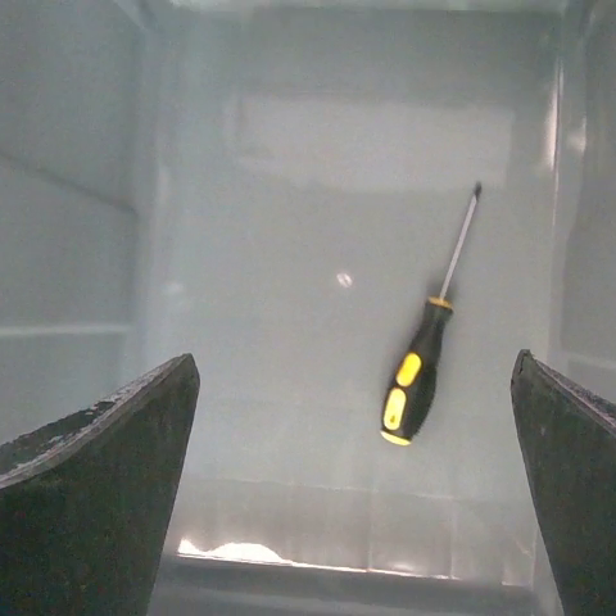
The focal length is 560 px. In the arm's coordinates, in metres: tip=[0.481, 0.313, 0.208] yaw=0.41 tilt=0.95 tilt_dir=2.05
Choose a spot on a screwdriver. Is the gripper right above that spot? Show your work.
Screwdriver: at (422, 353)
Going straight down, the gripper lands at: (382, 352)
Offset right in the picture: about 0.023 m
Offset up in the picture: about 0.000 m
Picture right, in the arm's axes = (cos(yaw), sin(yaw)) = (cos(0.41), sin(0.41)) = (0.917, 0.399)
Picture up, in the arm's axes = (-sin(yaw), cos(yaw)) = (-0.399, 0.917)
Move = offset right * picture right + offset up * picture up = 0.023 * (0.917, 0.399) + 0.000 * (-0.399, 0.917) = (0.021, 0.009) m
Target = tip + move = (0.481, 0.313) + (0.021, 0.009) = (0.502, 0.322) m
Length of the move = sqrt(0.021^2 + 0.009^2) = 0.023 m
Lined up (within 0.02 m)? 0.023 >= 0.02, so no
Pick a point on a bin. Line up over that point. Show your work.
Bin: at (16, 256)
Going straight down, the gripper lands at: (382, 352)
Offset right in the picture: about -0.152 m
Offset up in the picture: about 0.043 m
Picture right, in the arm's axes = (cos(yaw), sin(yaw)) = (cos(0.41), sin(0.41)) = (0.917, 0.399)
Picture up, in the arm's axes = (-sin(yaw), cos(yaw)) = (-0.399, 0.917)
Move = offset right * picture right + offset up * picture up = -0.152 * (0.917, 0.399) + 0.043 * (-0.399, 0.917) = (-0.157, -0.021) m
Target = tip + move = (0.481, 0.313) + (-0.157, -0.021) = (0.324, 0.292) m
Length of the move = sqrt((-0.157)^2 + (-0.021)^2) = 0.158 m
Lined up already (within 0.02 m)? 0.158 >= 0.02, so no
